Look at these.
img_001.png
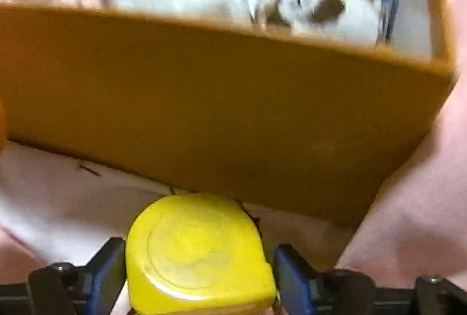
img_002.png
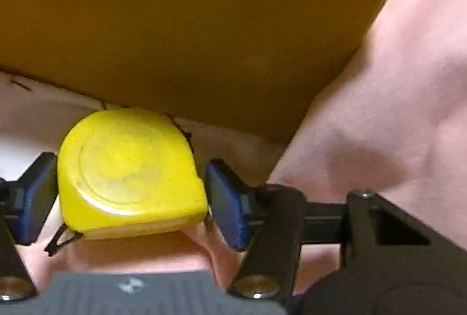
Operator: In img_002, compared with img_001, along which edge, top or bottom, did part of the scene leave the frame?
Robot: top
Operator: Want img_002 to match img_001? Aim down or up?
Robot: up
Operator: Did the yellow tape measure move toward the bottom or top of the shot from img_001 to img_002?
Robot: top
